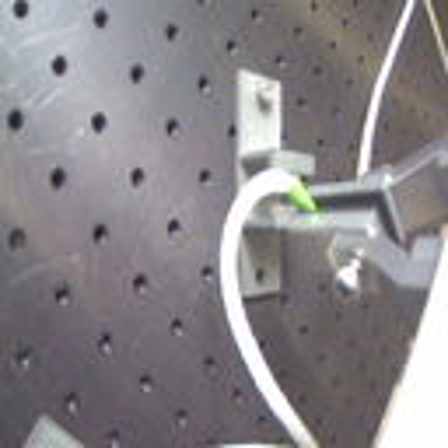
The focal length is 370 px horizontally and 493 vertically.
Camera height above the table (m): 0.15
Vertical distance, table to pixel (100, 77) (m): 0.00
